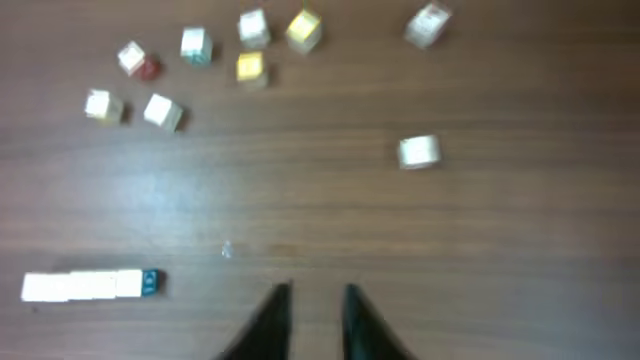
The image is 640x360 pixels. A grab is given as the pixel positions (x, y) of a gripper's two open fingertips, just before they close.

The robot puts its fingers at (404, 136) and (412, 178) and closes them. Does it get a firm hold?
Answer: Yes

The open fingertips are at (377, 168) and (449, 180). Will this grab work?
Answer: No

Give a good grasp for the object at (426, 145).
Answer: [[390, 157], [439, 154]]

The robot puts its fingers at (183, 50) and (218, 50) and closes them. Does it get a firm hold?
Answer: Yes

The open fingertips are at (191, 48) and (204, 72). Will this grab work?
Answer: No

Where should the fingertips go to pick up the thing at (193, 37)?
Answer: [[181, 66], [220, 39]]

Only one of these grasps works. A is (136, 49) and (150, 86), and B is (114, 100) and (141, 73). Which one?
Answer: A

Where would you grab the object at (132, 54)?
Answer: [[127, 81], [155, 54]]

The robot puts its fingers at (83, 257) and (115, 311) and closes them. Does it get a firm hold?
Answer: Yes

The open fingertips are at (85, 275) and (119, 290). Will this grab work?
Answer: No

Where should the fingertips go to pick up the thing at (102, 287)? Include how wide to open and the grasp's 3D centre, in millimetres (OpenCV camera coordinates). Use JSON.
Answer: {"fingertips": [[96, 305], [101, 262]], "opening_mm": 50, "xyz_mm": [-270, 130, 397]}

